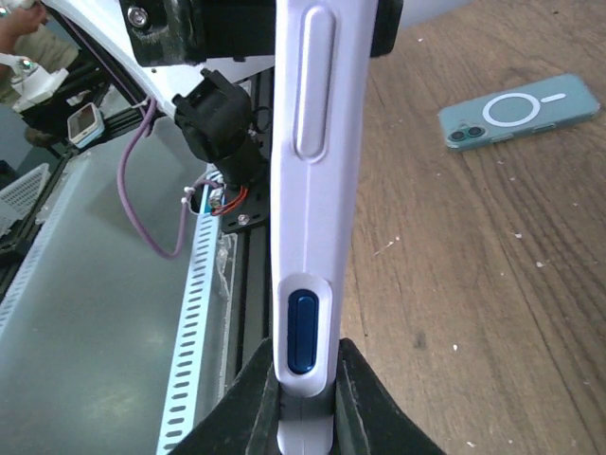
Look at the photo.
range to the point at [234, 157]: 474 mm
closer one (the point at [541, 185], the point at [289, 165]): The point at [289, 165]
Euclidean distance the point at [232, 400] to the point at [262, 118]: 601 mm
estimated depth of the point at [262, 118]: 622 mm
